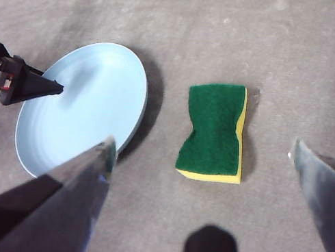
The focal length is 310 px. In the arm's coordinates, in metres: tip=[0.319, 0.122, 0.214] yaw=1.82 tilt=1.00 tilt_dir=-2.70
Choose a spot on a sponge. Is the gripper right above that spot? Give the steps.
Sponge: pixel (214, 130)
Going straight down, the gripper lands at: (264, 228)
Error right in the picture ~ -0.038 m
Error up in the picture ~ 0.089 m
Picture right, in the arm's axes = (cos(yaw), sin(yaw)) = (cos(1.82), sin(1.82)) = (-0.247, 0.969)
Picture up, in the arm's axes = (-sin(yaw), cos(yaw)) = (-0.969, -0.247)
Move = error right * picture right + error up * picture up = -0.038 * (-0.247, 0.969) + 0.089 * (-0.969, -0.247) = (-0.077, -0.059) m
Goal = tip + move = (0.319, 0.122) + (-0.077, -0.059) = (0.242, 0.063) m
Length of the move = sqrt((-0.077)**2 + (-0.059)**2) = 0.097 m
Lined up (within 0.02 m)? 0.097 >= 0.02, so no
